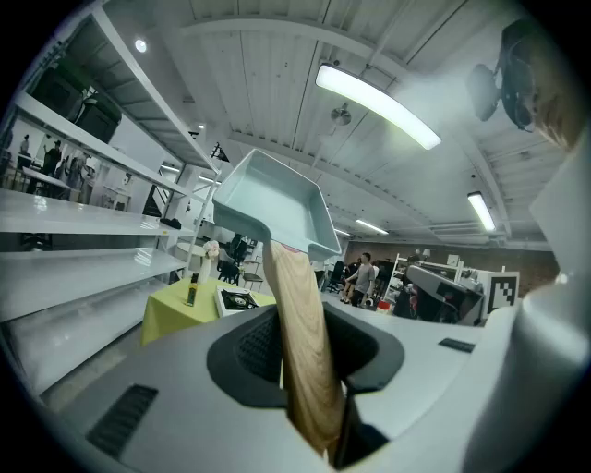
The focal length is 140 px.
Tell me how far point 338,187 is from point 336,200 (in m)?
0.920

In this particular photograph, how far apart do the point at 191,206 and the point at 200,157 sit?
14.947 ft

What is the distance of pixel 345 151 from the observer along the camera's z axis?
193.0cm

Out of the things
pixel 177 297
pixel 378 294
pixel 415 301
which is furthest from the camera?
pixel 378 294

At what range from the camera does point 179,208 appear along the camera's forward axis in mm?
1593

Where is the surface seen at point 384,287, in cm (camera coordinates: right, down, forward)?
(312.3, 185.0, 434.7)

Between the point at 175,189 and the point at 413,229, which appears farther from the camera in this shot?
the point at 413,229

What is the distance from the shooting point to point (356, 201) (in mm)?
3598

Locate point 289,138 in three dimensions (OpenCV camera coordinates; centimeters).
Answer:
(-12.7, -163.8, 204.8)

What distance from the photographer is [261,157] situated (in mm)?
216

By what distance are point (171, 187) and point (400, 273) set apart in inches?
209.75

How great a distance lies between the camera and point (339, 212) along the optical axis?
4.572 m

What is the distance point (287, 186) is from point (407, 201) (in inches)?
135.13

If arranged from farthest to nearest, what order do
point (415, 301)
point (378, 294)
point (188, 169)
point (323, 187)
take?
point (378, 294), point (323, 187), point (188, 169), point (415, 301)

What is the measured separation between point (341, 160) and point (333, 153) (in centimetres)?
18.9

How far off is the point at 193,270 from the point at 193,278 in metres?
2.501

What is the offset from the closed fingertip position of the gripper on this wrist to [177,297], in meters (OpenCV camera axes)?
(-0.731, 0.317, 0.544)

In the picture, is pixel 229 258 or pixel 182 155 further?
pixel 229 258

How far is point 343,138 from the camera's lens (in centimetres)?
168.3

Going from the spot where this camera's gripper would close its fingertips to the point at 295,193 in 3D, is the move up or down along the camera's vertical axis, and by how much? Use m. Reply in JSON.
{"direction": "up", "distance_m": 0.136}

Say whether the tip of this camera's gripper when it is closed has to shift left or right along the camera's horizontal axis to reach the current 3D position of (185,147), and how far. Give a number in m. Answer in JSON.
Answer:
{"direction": "left", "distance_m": 1.149}

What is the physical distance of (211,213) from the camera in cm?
484.8

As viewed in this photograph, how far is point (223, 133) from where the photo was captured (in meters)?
1.934

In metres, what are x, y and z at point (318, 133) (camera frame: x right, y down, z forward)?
(0.308, -1.508, 1.767)

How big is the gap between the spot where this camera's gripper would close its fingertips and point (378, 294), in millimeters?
5638

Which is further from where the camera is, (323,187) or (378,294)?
(378,294)

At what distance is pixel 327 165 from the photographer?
2377mm
